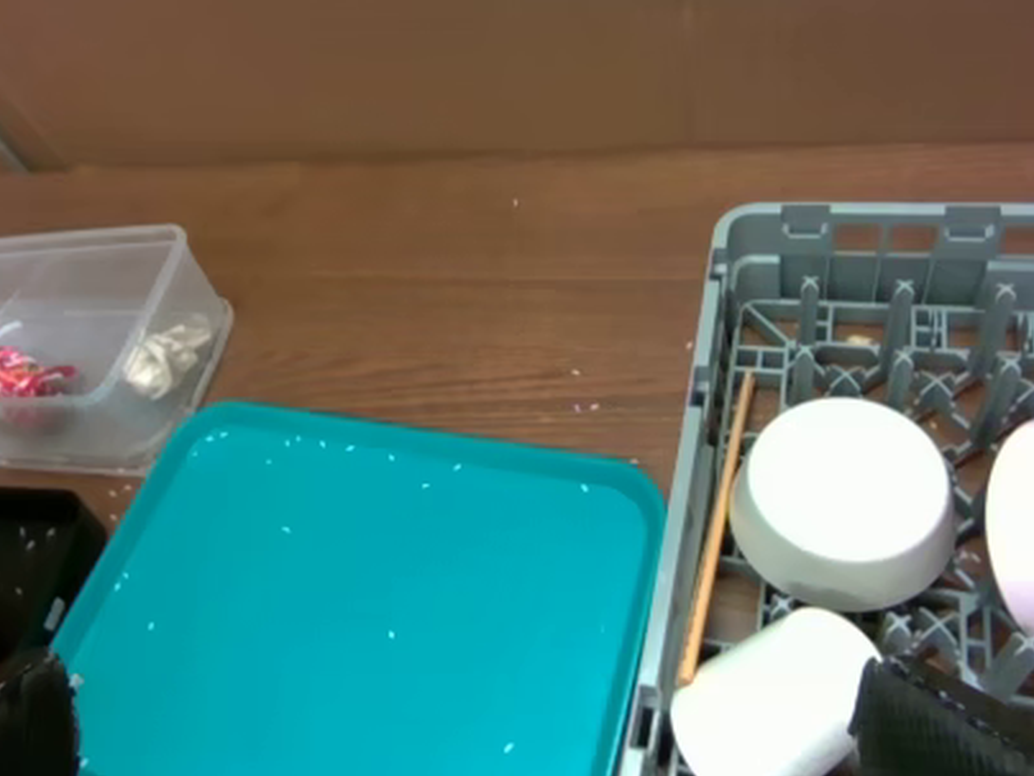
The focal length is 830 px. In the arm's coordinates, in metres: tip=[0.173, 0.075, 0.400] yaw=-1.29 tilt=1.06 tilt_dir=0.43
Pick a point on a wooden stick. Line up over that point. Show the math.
Wooden stick: pixel (697, 613)
Where the gripper would land: below the image
Error right in the image ≈ 0.032 m
Error up in the image ≈ 0.130 m
Image right, in the arm's axes = (cos(yaw), sin(yaw)) = (cos(-1.29), sin(-1.29)) = (0.277, -0.961)
Image up, in the arm's axes = (-sin(yaw), cos(yaw)) = (0.961, 0.277)
Move = error right · image right + error up · image up = 0.032 · (0.277, -0.961) + 0.130 · (0.961, 0.277) = (0.134, 0.005) m
Target = tip + move = (0.173, 0.075) + (0.134, 0.005) = (0.307, 0.080) m
Distance to move = √(0.134² + 0.005²) = 0.134 m
Lined up before the move (within 0.02 m)? 0.134 ≥ 0.02, so no
